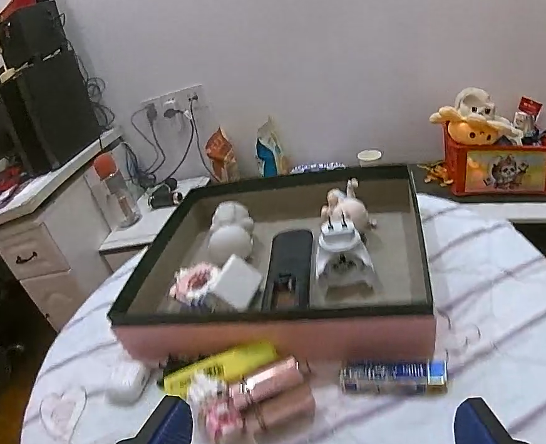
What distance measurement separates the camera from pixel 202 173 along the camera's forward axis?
144.7 centimetres

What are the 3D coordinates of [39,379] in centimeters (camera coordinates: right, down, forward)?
(-27.2, 16.0, 35.4)

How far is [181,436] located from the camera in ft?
0.31

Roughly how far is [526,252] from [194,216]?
1.328 feet

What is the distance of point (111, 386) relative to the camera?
0.30 meters

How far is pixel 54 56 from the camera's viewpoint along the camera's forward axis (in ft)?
3.60

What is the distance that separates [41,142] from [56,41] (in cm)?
37.2

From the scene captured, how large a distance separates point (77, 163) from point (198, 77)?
1.610 feet

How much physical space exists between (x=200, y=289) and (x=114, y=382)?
0.406 ft

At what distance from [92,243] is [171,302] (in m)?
0.94

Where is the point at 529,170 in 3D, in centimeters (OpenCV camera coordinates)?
(72.1, -18.6, 93.2)

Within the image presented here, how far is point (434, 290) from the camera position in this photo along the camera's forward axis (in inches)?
12.87

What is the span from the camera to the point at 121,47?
123.4 centimetres

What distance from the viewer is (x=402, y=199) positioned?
0.45m

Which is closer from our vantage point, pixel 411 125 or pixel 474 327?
pixel 474 327

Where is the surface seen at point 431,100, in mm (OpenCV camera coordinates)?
(494, -416, 1143)

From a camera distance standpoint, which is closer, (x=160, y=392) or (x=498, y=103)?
(x=160, y=392)

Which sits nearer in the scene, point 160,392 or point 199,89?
point 160,392

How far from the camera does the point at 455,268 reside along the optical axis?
1.123 feet

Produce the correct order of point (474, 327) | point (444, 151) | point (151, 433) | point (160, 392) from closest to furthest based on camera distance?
point (151, 433)
point (474, 327)
point (160, 392)
point (444, 151)

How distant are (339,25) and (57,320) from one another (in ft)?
4.51

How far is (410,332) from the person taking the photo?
25.8 cm

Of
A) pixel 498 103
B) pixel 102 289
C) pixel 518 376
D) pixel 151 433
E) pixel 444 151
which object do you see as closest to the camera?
pixel 151 433
